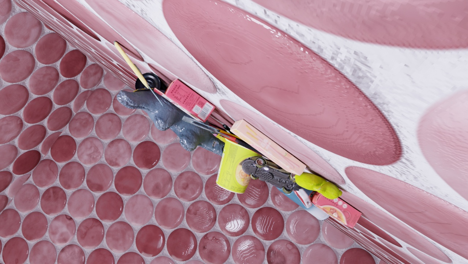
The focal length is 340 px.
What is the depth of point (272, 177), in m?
0.778
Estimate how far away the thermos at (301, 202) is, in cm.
100.1
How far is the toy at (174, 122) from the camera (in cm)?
86.3
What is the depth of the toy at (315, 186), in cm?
65.9
